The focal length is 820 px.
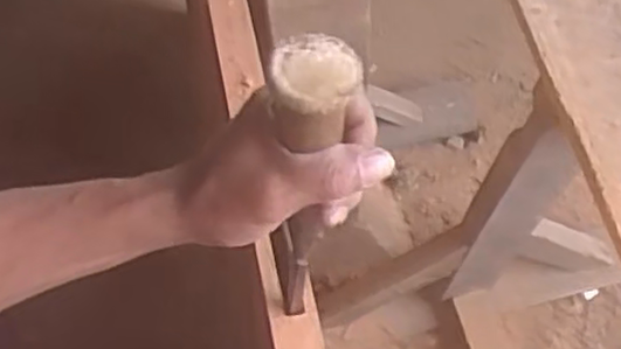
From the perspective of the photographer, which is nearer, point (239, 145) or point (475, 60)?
point (239, 145)

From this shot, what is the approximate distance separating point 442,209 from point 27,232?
1288 mm

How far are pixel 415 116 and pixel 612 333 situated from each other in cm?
54.3

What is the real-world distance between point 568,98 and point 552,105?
0.106 feet

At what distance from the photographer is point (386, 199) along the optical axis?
1570 millimetres

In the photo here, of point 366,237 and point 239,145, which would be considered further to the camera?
point 366,237

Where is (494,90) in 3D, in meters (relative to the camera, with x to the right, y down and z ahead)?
(0.411, -0.189, 1.826)

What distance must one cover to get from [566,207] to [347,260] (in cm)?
47.6

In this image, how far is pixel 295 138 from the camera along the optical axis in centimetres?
42.9

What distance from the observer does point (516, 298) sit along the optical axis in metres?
1.51

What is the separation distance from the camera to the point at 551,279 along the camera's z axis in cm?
150.1

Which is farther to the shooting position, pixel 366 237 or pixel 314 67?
pixel 366 237

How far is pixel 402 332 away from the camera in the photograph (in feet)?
4.66

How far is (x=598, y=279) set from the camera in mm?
1516

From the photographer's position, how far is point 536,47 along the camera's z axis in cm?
89.4

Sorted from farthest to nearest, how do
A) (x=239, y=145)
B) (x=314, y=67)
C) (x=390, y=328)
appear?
(x=390, y=328) > (x=239, y=145) > (x=314, y=67)

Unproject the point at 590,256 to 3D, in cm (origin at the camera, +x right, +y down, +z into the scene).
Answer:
(50.1, 14.7, 146.6)

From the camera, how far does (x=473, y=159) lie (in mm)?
1715

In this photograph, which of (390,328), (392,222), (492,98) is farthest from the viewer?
(492,98)

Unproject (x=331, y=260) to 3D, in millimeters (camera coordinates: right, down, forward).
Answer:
(36, 147, 1388)

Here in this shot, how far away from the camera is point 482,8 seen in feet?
6.33

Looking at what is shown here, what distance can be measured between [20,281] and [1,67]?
1.94 m

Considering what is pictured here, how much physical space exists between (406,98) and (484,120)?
0.17 metres
